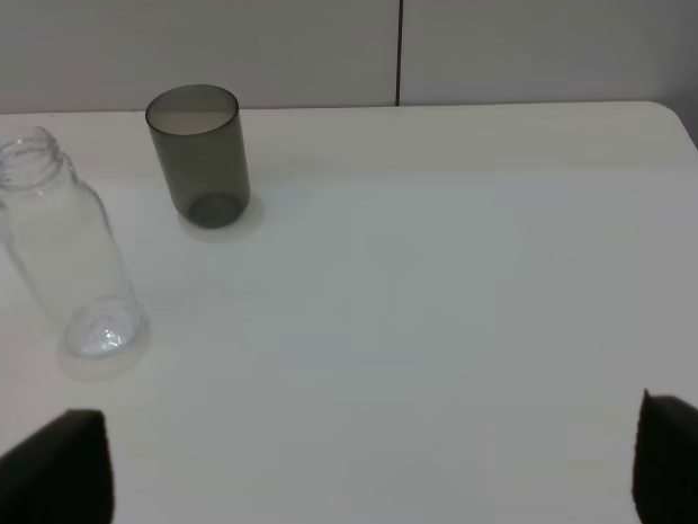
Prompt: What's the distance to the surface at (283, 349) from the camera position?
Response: Depth: 453 millimetres.

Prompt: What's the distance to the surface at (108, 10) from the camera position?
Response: Depth: 598 millimetres.

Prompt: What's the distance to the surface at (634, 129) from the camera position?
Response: Depth: 627 millimetres.

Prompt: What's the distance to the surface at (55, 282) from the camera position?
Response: Depth: 406 millimetres.

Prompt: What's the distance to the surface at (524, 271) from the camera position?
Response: Depth: 502 millimetres.

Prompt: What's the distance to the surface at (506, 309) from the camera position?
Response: Depth: 477 millimetres.

